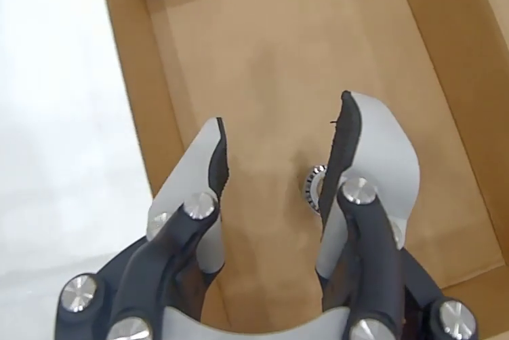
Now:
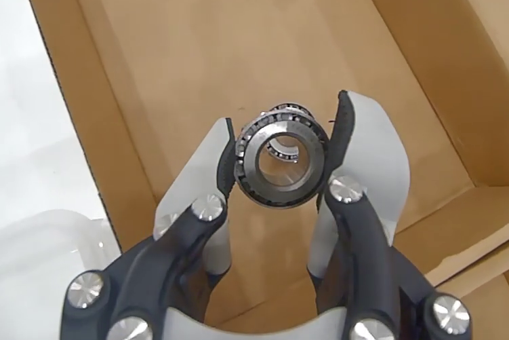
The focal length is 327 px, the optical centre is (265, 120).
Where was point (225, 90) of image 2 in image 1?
[277, 139]
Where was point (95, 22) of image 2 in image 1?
[168, 61]
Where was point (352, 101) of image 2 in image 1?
moved
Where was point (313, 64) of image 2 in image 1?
hidden
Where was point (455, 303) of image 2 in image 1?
on the gripper
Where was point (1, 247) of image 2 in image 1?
[72, 250]
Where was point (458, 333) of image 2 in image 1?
on the gripper
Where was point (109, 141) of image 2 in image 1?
hidden
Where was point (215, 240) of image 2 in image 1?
on the gripper
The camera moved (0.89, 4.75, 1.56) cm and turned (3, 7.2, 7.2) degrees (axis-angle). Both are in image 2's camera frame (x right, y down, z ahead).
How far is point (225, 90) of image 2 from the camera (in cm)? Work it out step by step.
Match in image 1: (277, 139)
Lens distortion: small
With the camera's turn undone = (277, 139) rotated by (-3, -7.2, -7.2) degrees = (239, 157)
Parallax in y = 157 − 90 = 67 px
Pixels from centre = 157 − 120 = 37 px
Depth = (focal length × move down − pixels from centre × move ahead) / parallax = (327 × 4.75 − 37 × 1.56) / 67 = (1553.25 − 57.72) / 67 = 1495.53 / 67 = 22.3 cm
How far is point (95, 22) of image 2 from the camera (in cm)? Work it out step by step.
Match in image 1: (168, 61)
Lens distortion: small
With the camera's turn undone = (168, 61) rotated by (-3, -7.2, -7.2) degrees = (116, 92)
Parallax in y = 92 − 22 = 70 px
Pixels from centre = 92 − 120 = -28 px
Depth = (focal length × move down − pixels from centre × move ahead) / parallax = (327 × 4.75 − (-28) × 1.56) / 70 = (1553.25 − (-43.68)) / 70 = 1596.93 / 70 = 22.8 cm
